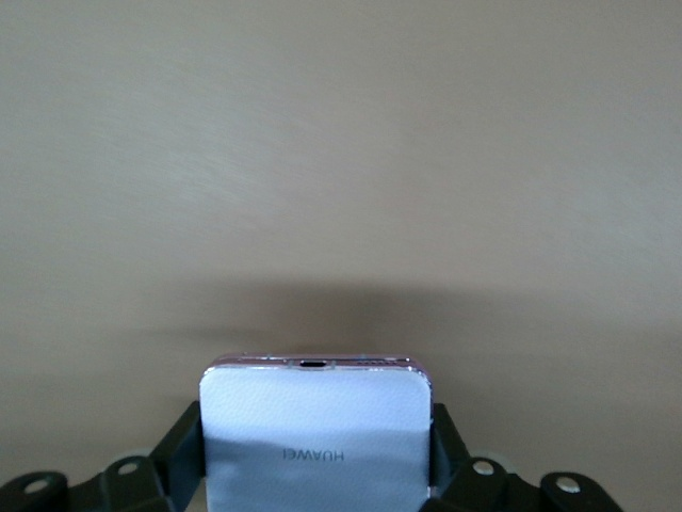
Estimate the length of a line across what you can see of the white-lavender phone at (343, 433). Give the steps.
True span ≈ 7.1 cm
Edges: (204, 433), (428, 433)
Apparent span = 428 - 204 = 224 px
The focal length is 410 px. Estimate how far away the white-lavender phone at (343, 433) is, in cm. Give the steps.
Depth = focal length * true span / apparent span = 410 * 7.1 / 224 = 13.0 cm
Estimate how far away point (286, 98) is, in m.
0.192
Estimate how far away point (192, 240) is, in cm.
19.5
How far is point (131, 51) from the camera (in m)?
0.185
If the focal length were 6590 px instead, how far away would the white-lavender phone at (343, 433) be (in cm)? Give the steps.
Depth = focal length * true span / apparent span = 6590 * 7.1 / 224 = 208.9 cm
